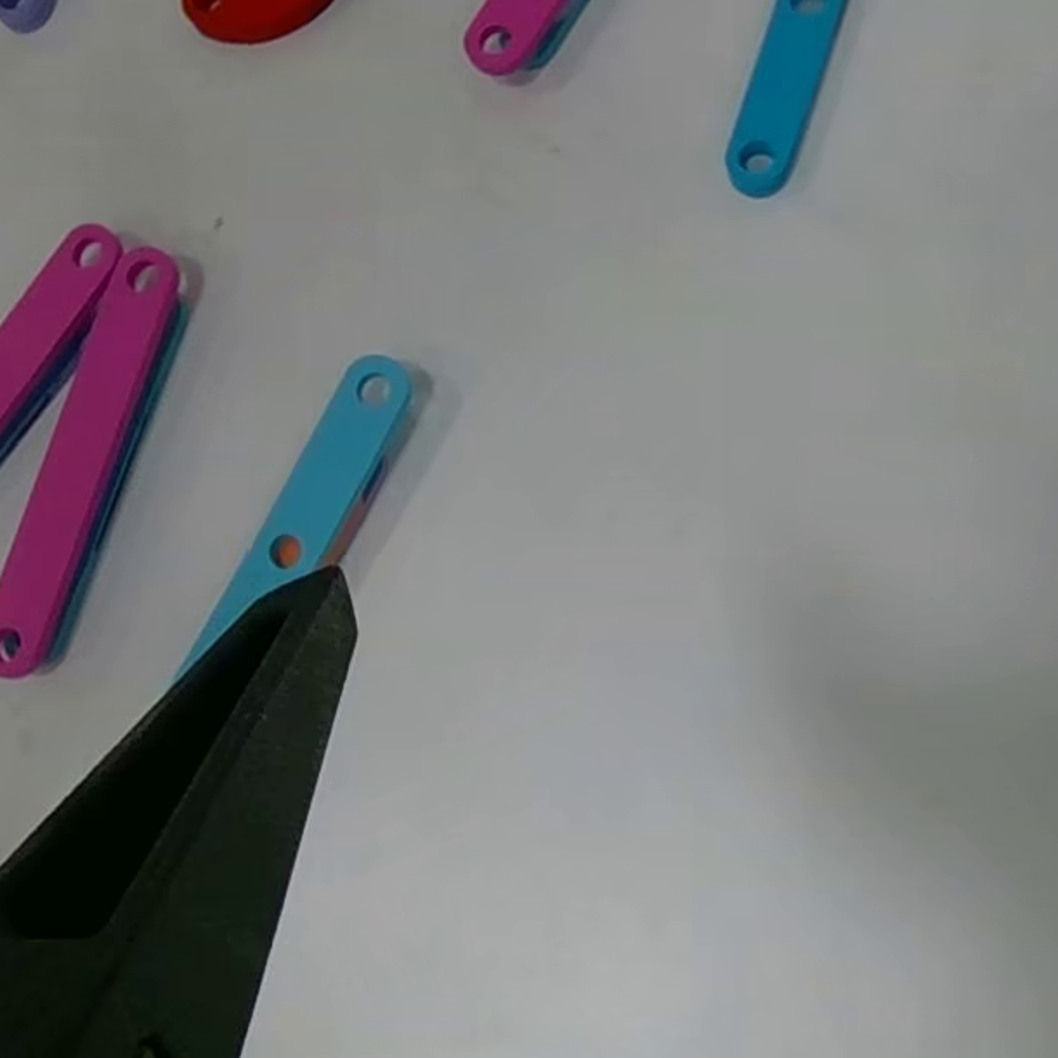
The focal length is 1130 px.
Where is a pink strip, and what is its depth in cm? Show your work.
Location: (71, 491)
Endpoints: (2, 675), (157, 252)
Size in the image = sqrt((157 - 2)**2 + (675 - 252)**2) = 451 px
Actual size ~ 12.9 cm
Distance from the camera = focal length * actual size / size in the image = 1130 * 12.9 / 451 = 32.3 cm
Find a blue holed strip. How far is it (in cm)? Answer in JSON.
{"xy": [340, 465], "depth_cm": 30.6}
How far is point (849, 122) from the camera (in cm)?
31.4
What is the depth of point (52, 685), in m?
0.320
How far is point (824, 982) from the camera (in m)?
0.276
